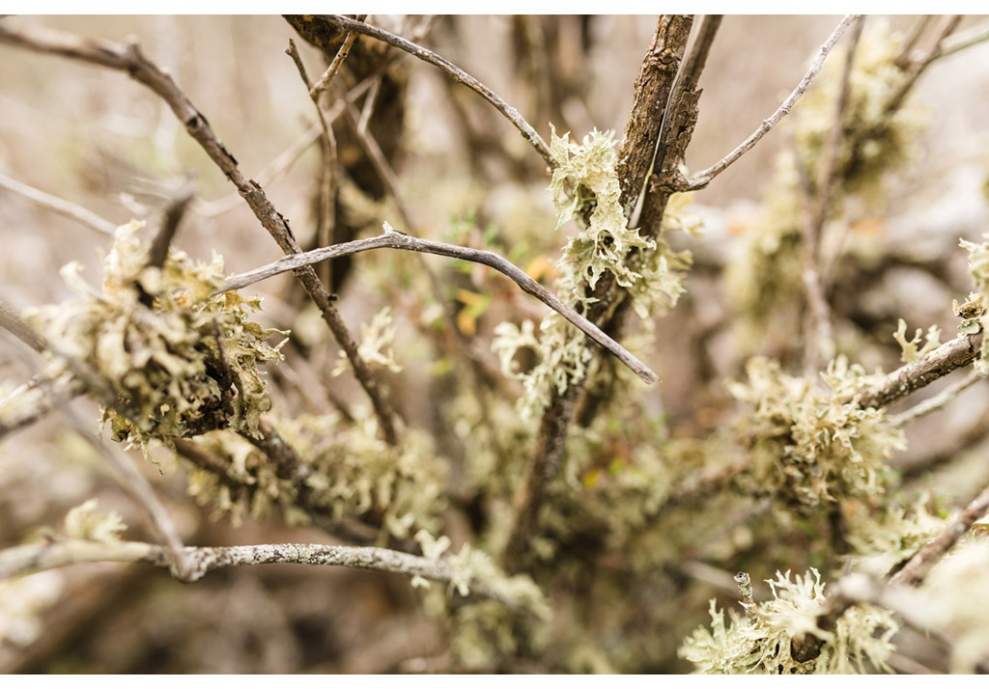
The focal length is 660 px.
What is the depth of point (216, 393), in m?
0.171
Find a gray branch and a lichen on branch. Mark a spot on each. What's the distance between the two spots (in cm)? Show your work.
Gray branch: pixel (450, 252), depth ≈ 17.4 cm
Lichen on branch: pixel (163, 343), depth ≈ 15.6 cm
Gap across the image ≈ 7.1 cm
Depth gap = 17.4 − 15.6 = 1.8 cm
Distance = √(gap across the image² + depth gap²) = √(7.1² + 1.8²) = 7.3 cm
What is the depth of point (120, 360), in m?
0.148
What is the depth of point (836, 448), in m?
0.204
